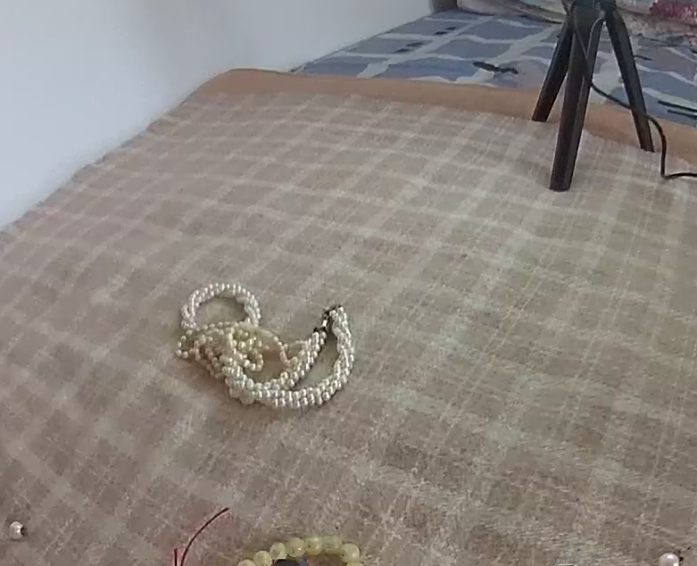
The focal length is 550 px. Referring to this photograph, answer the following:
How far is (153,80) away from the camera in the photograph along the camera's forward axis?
641mm

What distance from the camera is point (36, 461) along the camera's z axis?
259 millimetres

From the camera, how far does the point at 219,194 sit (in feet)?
1.479

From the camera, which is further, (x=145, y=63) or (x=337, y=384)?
(x=145, y=63)

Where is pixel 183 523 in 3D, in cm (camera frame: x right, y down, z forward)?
(-7.5, 10.0, 21.6)

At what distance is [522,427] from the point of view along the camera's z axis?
227 millimetres

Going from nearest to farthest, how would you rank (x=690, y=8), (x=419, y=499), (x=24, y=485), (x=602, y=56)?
(x=419, y=499) < (x=24, y=485) < (x=602, y=56) < (x=690, y=8)

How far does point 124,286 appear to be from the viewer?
0.368 m

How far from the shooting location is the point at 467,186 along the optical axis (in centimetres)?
40.7

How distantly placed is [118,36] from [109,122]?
10.8cm

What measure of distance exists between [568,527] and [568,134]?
315 millimetres

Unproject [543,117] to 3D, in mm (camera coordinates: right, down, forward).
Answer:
(184, -173, 507)

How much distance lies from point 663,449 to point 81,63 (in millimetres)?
650

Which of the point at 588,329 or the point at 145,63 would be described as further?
the point at 145,63

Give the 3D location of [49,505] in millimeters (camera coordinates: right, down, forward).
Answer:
(-157, 101, 235)

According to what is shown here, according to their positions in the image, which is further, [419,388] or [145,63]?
[145,63]

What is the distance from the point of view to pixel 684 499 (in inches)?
7.22

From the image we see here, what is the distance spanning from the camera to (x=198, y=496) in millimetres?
225

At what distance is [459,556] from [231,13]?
755mm

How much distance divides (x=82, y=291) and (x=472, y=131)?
0.354m

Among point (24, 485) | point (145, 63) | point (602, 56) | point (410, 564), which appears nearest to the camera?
point (410, 564)

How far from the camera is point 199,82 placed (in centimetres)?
70.9

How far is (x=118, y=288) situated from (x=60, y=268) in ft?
0.285
